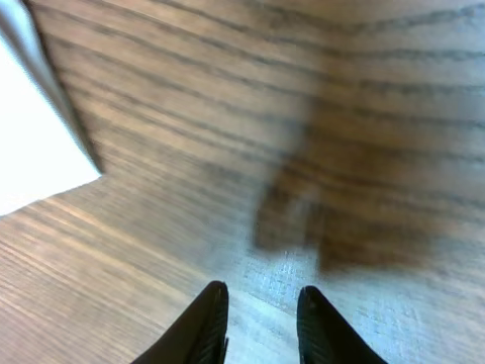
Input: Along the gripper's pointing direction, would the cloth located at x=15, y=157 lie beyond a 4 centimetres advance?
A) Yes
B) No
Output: B)
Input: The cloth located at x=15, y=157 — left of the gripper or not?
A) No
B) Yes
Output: B)
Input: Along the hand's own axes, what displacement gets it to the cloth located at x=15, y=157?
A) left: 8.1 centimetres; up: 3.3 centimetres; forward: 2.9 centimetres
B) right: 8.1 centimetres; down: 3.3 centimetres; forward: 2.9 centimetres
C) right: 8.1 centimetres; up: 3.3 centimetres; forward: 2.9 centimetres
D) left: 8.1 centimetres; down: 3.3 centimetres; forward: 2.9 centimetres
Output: A)
